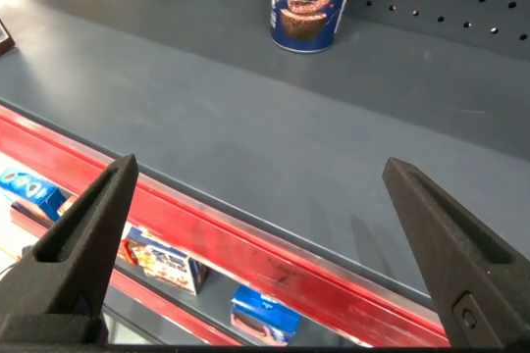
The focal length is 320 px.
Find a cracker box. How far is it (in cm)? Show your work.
Position in the image: (262, 317)
Edge pixels: (232, 302), (293, 333)
Size in pixels = sqrt((293 - 232)^2 + (333 - 302)^2) = 68 px
True size: about 9.3 cm
Distance = focal length * true size / size in pixels = 320 * 9.3 / 68 = 43.8 cm
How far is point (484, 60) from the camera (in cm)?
33.5
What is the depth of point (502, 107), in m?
0.296
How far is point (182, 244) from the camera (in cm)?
24.4
